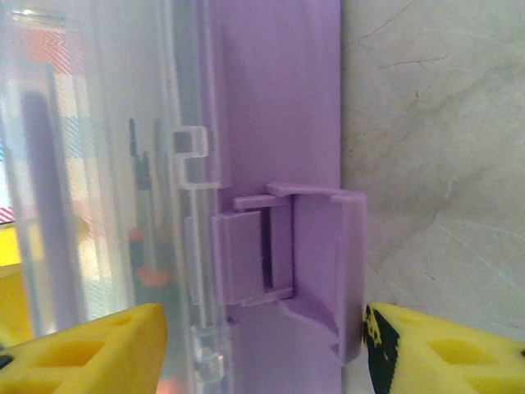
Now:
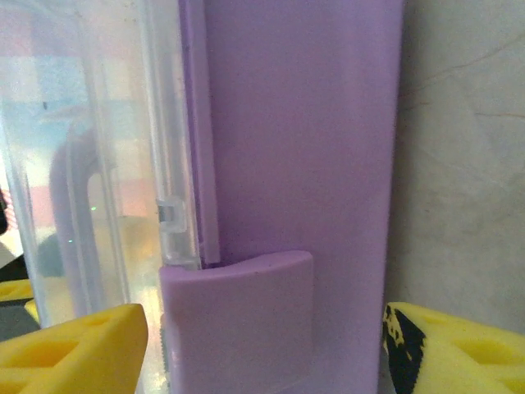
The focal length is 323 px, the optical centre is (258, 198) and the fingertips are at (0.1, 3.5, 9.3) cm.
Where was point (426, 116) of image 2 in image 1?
[345, 78]
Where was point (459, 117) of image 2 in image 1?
[367, 73]
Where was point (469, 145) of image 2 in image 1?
[377, 91]
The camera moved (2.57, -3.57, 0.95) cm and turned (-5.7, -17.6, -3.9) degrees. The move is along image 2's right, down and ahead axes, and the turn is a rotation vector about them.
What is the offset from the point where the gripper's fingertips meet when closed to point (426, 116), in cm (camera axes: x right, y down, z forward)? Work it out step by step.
Match in image 1: (345, 78)
Lens distortion: small
With the camera's turn undone = (345, 78) rotated by (5.7, 17.6, 3.9) degrees = (484, 29)
Shift in y = 29 - 116 = -87 px
Pixels from centre = 29 - 198 = -169 px
Depth = (focal length * move down - pixels from centre * move ahead) / shift = (323 * (-3.57) - (-169) * 0.95) / (-87) = (-1153.11 - (-160.55)) / (-87) = -992.56 / (-87) = 11.4 cm
Right of the camera = (x - centre x) * depth / focal length = (426 - 258) * 11.4 / 323 = 5.9 cm
Down from the camera = (y - centre y) * depth / focal length = (116 - 198) * 11.4 / 323 = -2.9 cm
Offset = (right, down, depth) - fingertips = (5.9, -2.9, 11.4) - (0.1, 3.5, 9.3) = (5.8, -6.4, 2.1) cm
Between the fingers? no
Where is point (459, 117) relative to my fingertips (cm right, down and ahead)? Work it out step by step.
Match in image 1: (367, 73)
Lens distortion: small
With the camera's turn undone = (367, 73) rotated by (5.7, 17.6, 3.9) degrees = (517, 20)
Shift in y = 20 - 117 = -97 px
Pixels from centre = 20 - 198 = -178 px
Depth = (focal length * move down - pixels from centre * move ahead) / shift = (323 * (-3.57) - (-178) * 0.95) / (-97) = (-1153.11 - (-169.1)) / (-97) = -984.01 / (-97) = 10.1 cm
Right of the camera = (x - centre x) * depth / focal length = (459 - 258) * 10.1 / 323 = 6.3 cm
Down from the camera = (y - centre y) * depth / focal length = (117 - 198) * 10.1 / 323 = -2.5 cm
Offset = (right, down, depth) - fingertips = (6.3, -2.5, 10.1) - (0.1, 3.5, 9.3) = (6.2, -6.0, 0.8) cm
Between the fingers? no
